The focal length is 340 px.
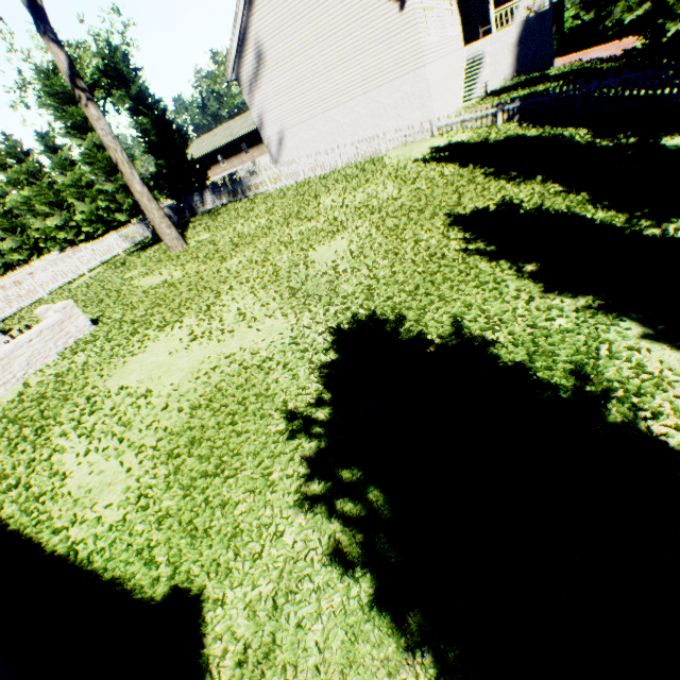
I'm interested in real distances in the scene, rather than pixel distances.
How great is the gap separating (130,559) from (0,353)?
8.10 metres

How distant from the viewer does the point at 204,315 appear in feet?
26.2

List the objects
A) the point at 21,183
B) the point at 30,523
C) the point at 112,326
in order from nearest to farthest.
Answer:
1. the point at 30,523
2. the point at 112,326
3. the point at 21,183

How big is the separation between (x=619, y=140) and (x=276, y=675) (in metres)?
14.6

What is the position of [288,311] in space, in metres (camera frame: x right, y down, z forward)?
(-1.06, -0.58, 7.00)

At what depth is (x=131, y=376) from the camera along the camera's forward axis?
683 cm

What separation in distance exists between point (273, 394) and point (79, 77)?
15337mm

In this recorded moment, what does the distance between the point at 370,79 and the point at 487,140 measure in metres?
7.52

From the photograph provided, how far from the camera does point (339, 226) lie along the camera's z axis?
9.96 metres

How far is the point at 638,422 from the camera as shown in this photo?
3494 millimetres

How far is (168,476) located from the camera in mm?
4410

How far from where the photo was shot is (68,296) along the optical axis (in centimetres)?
1703

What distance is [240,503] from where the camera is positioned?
12.7 ft

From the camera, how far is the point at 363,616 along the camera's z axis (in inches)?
108

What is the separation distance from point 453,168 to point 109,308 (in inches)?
481

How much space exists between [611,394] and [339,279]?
16.7ft

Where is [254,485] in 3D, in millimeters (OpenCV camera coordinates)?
(-987, 1673, 3922)

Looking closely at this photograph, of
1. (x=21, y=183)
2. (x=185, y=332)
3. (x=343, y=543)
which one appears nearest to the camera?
(x=343, y=543)

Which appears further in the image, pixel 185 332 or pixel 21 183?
pixel 21 183

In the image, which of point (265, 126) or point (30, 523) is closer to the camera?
point (30, 523)

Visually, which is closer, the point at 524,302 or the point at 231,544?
the point at 231,544

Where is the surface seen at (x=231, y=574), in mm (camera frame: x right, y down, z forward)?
(-1050, 2258, 3277)

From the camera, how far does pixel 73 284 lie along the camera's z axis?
813 inches
